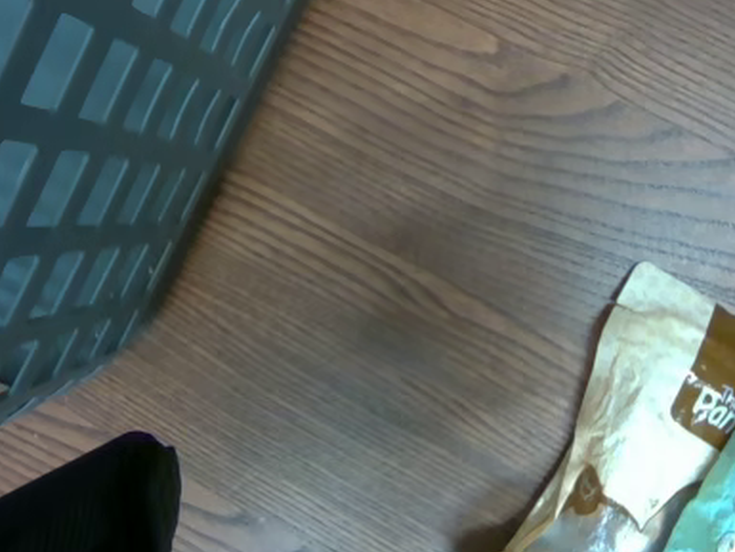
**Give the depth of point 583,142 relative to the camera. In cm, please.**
Point 583,142 sits about 30 cm away.

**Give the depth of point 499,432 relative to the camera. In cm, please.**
Point 499,432 sits about 32 cm away.

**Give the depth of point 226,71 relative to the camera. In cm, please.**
Point 226,71 sits about 28 cm away.

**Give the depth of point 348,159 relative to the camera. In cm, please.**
Point 348,159 sits about 33 cm away.

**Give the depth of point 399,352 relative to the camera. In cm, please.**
Point 399,352 sits about 33 cm away.

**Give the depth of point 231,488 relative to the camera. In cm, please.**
Point 231,488 sits about 36 cm away.

